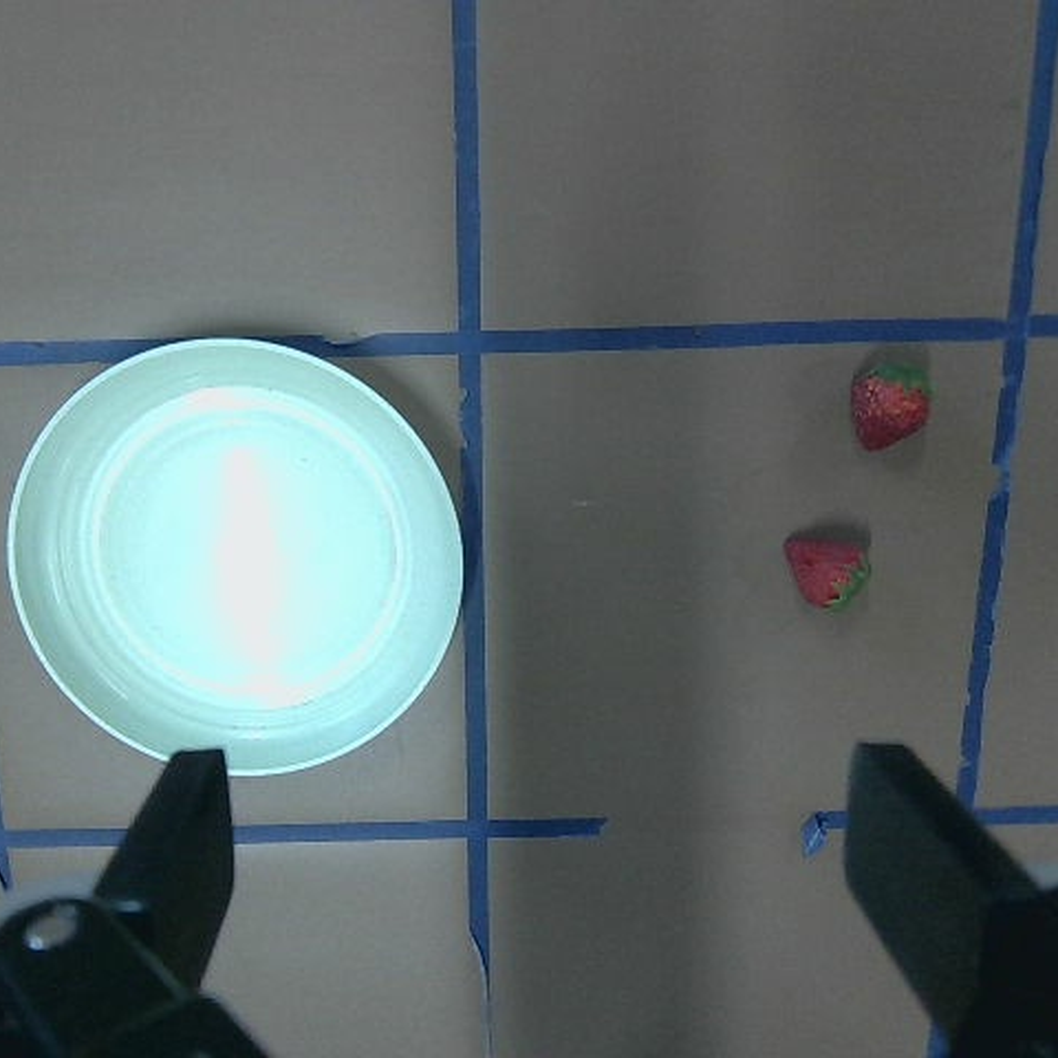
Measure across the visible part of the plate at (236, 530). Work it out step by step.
Physical span ≈ 19.7 cm
Edge pixels: (11, 508), (460, 601)
Span in pixels = √((460 − 11)² + (601 − 508)²) = 459 px
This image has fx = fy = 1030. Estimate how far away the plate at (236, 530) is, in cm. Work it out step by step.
Distance from the camera = focal length × physical span ÷ span in pixels = 1030 × 19.7 ÷ 459 = 44.2 cm
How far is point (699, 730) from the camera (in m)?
0.49
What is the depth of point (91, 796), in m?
0.50
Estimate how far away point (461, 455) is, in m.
0.46
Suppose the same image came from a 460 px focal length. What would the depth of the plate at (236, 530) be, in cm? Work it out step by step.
Distance from the camera = focal length × physical span ÷ span in pixels = 460 × 19.7 ÷ 459 = 19.7 cm
